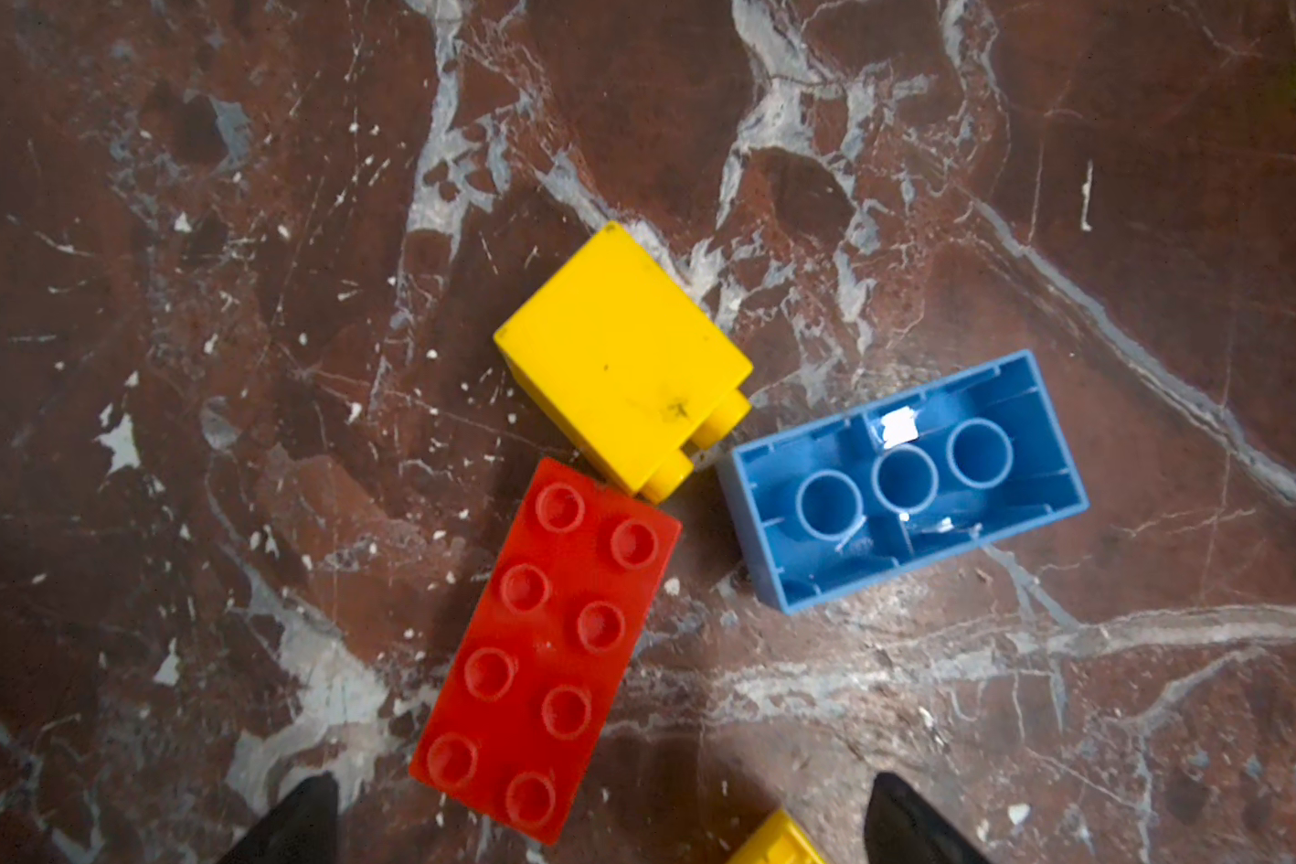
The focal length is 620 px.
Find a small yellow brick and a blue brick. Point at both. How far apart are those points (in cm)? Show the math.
Small yellow brick: at (615, 350), depth ≈ 11.5 cm
Blue brick: at (889, 487), depth ≈ 12.8 cm
Difference in the image plane ≈ 6.3 cm
Depth difference = 12.8 - 11.5 = 1.3 cm
Distance = √(difference in the image plane² + depth difference²) = √(6.3² + 1.3²) = 6.4 cm
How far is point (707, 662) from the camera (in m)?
0.140
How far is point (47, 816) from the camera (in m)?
0.135
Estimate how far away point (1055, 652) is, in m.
0.140
